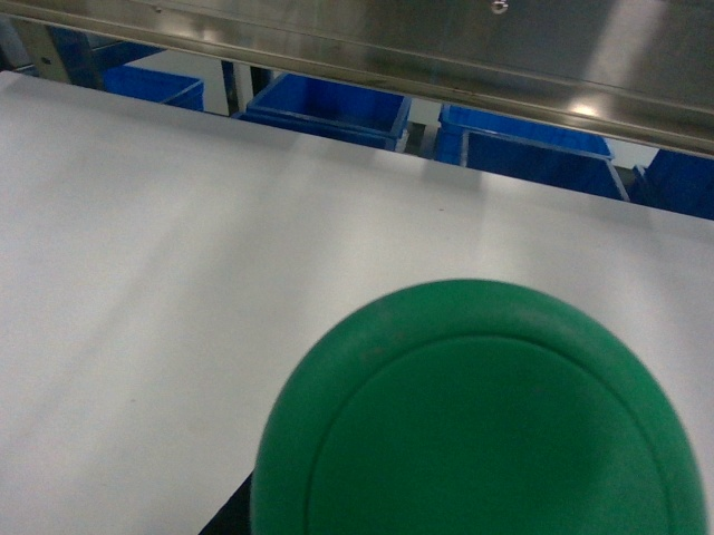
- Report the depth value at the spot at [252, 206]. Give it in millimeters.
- 383 millimeters from the camera.
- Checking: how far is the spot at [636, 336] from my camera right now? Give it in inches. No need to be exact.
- Around 13 inches.
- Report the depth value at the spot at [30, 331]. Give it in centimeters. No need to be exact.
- Roughly 28 centimeters.
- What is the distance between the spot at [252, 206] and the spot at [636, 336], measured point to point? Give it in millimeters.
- My estimate is 324 millimeters.
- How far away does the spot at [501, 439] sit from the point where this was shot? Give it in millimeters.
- It's 65 millimeters away.
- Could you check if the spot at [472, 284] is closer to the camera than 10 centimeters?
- Yes.
